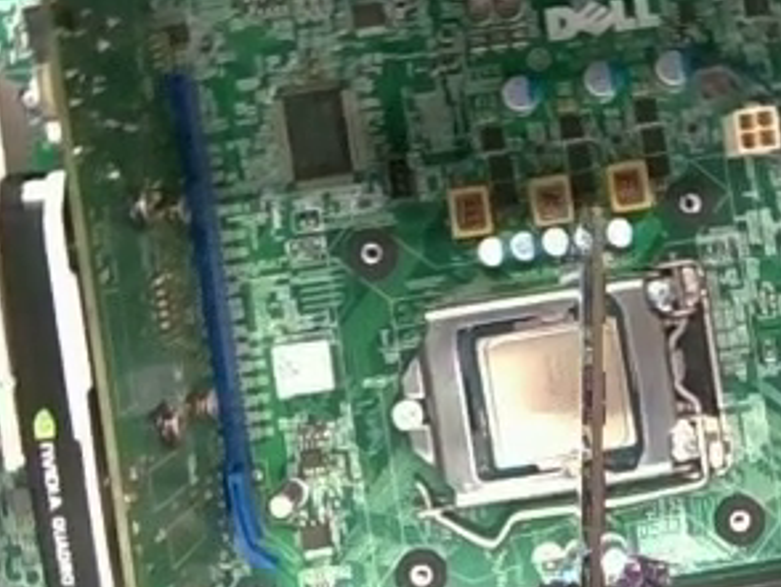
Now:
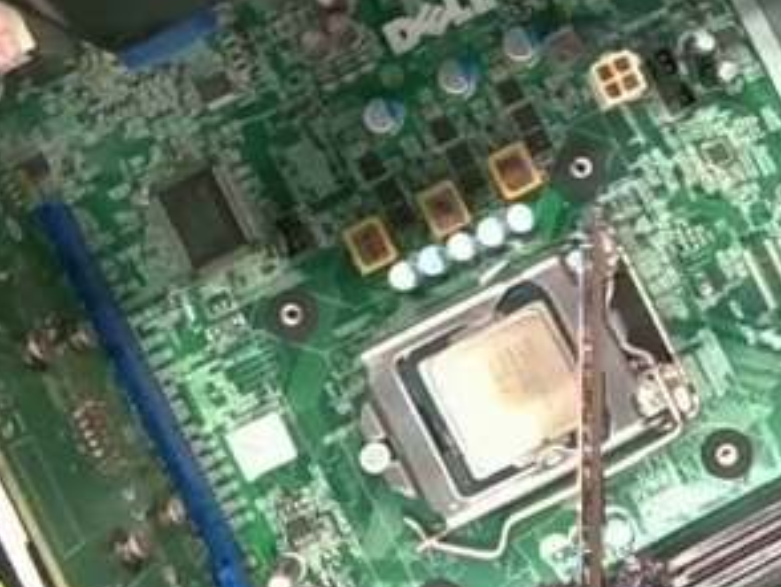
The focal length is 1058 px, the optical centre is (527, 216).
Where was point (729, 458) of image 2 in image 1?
[740, 525]
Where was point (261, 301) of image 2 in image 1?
[347, 231]
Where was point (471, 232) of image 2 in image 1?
[569, 231]
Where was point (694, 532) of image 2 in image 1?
[686, 585]
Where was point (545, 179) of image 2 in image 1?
[654, 204]
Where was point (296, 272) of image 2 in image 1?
[389, 214]
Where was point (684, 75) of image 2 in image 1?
out of view
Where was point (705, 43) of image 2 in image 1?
out of view
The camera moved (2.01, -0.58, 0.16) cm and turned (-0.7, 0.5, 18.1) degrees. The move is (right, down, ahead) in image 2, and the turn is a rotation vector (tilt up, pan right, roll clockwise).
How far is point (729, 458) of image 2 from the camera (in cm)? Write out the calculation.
Match in image 1: (740, 525)
Lens distortion: small
With the camera's turn undone = (740, 525) rotated by (0.7, -0.5, -18.1) degrees = (813, 431)
Shift in x = 813 - 729 = 84 px
Pixels from centre = 813 - 527 = 286 px
Depth = (focal length * move right - pixels from centre * move ahead) / shift = (1058 * 2.01 - 286 * 0.16) / 84 = (2126.58 - 45.76) / 84 = 2080.82 / 84 = 24.8 cm
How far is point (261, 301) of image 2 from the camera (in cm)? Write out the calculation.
Match in image 1: (347, 231)
Lens distortion: small
With the camera's turn undone = (347, 231) rotated by (0.7, -0.5, -18.1) degrees = (349, 275)
Shift in x = 349 - 261 = 88 px
Pixels from centre = 349 - 527 = -178 px
Depth = (focal length * move right - pixels from centre * move ahead) / shift = (1058 * 2.01 - (-178) * 0.16) / 88 = (2126.58 - (-28.48)) / 88 = 2155.06 / 88 = 24.5 cm
